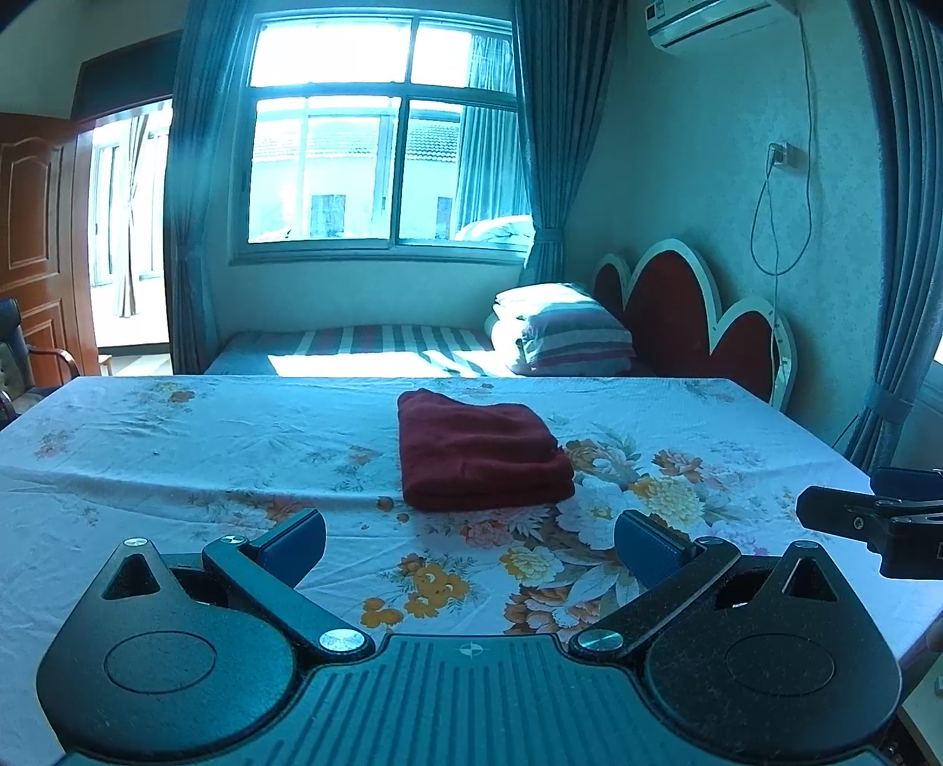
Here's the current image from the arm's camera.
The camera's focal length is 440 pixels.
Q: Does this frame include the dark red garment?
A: yes
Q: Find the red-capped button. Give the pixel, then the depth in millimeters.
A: I'd need a view that shows the red-capped button, and this one doesn't.
